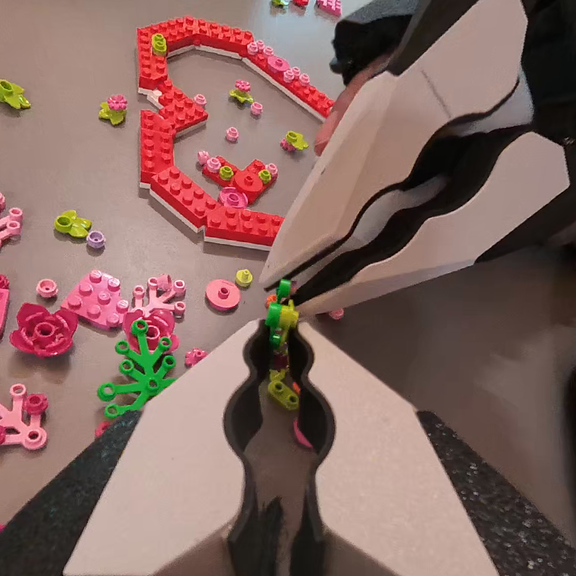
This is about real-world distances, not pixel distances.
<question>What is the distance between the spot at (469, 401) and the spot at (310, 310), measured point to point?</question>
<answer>0.129 m.</answer>
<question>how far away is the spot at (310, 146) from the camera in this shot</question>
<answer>0.312 m.</answer>
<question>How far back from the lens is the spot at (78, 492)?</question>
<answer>0.070 m.</answer>
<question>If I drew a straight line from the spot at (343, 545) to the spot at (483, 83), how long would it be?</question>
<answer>0.129 m.</answer>
